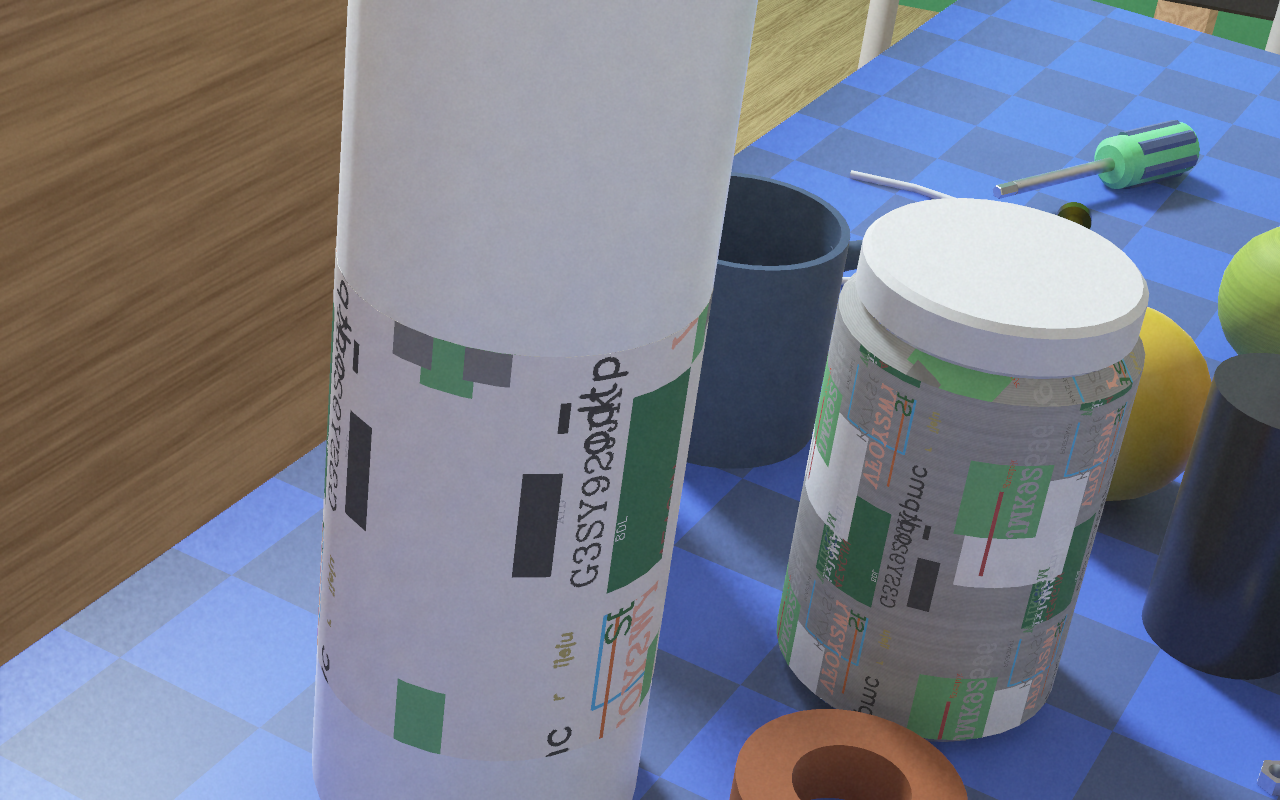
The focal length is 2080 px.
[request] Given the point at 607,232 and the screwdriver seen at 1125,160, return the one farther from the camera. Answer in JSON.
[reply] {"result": "screwdriver seen at 1125,160"}
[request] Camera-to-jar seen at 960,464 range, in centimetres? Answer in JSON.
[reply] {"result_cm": 54.0}
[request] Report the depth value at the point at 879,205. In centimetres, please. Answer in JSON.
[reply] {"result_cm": 89.8}
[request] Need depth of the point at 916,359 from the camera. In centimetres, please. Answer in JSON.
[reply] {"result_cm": 53.7}
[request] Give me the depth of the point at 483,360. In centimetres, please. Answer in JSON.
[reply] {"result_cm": 44.9}
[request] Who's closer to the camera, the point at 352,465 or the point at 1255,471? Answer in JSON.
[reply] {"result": "point at 352,465"}
